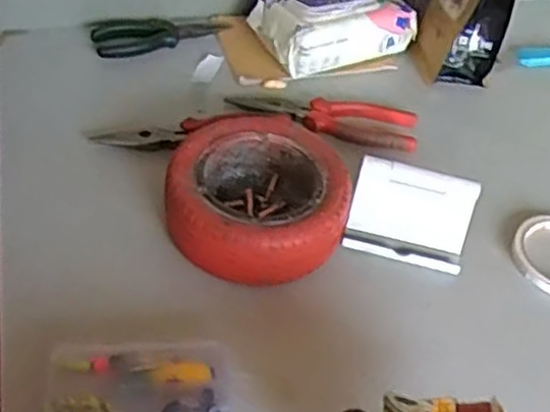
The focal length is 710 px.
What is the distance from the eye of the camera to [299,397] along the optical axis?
0.528 m

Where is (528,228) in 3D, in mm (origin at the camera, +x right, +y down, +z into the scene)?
(222, 20, 632)

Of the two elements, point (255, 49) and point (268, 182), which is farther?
point (255, 49)

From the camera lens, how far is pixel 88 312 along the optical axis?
0.539 m

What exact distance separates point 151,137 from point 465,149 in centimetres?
31.2

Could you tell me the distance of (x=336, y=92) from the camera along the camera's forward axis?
72.8cm

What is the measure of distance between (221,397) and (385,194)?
0.215 meters

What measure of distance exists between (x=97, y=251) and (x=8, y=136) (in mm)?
134

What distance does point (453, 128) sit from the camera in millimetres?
729

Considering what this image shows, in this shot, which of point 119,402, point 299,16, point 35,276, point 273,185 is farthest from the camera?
point 299,16

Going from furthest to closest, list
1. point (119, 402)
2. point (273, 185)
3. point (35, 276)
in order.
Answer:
point (273, 185), point (35, 276), point (119, 402)

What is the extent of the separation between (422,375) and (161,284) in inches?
8.43

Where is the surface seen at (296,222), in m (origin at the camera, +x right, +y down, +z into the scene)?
(0.016, 0.012, 0.538)

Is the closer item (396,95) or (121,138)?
(121,138)

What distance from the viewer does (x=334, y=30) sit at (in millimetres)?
713

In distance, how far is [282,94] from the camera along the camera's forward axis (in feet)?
2.345

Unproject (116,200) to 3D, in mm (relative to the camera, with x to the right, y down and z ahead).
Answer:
(-136, -4, 606)

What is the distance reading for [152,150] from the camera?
0.644 meters

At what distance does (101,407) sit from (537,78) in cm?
58.9

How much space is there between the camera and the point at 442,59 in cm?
73.9

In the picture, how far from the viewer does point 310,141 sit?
597 mm

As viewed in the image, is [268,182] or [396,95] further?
[396,95]

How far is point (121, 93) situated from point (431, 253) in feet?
1.046
